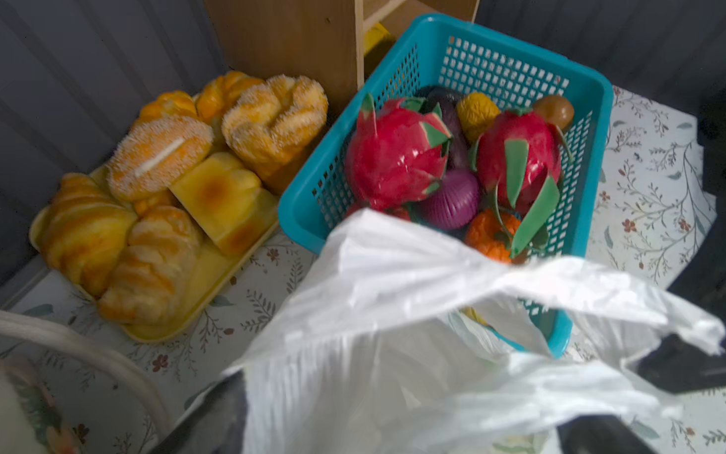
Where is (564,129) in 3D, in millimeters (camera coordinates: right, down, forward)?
(253, -114, 387)

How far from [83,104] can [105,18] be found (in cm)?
8.9

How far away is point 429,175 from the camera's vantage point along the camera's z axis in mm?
301

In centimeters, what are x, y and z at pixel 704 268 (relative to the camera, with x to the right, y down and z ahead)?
(9.5, 1.1, 8.4)

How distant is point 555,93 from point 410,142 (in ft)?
0.837

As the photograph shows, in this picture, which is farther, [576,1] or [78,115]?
[576,1]

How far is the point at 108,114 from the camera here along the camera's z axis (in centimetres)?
41.9

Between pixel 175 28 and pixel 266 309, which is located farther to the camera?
pixel 175 28

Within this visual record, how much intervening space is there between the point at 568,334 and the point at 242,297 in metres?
0.315

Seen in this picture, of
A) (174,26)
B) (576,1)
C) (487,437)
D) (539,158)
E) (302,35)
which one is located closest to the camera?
(487,437)

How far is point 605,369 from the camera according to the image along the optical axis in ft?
0.275

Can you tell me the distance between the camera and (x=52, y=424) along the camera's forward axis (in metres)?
0.190

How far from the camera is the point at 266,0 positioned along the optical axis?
35.9 cm

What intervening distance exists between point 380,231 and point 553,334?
226 mm

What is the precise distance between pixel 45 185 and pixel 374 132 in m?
0.371

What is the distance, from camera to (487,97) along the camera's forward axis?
410 mm

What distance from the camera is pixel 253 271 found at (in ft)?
1.282

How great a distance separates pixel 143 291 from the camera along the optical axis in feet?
1.110

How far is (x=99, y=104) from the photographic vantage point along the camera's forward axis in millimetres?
405

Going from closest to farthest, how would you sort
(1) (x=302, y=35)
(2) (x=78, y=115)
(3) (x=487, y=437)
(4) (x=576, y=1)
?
1. (3) (x=487, y=437)
2. (1) (x=302, y=35)
3. (2) (x=78, y=115)
4. (4) (x=576, y=1)

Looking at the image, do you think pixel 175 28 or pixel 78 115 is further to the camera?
pixel 175 28

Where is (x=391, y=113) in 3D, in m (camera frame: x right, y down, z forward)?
(0.029, -0.104, 0.318)

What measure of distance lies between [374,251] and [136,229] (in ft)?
1.159
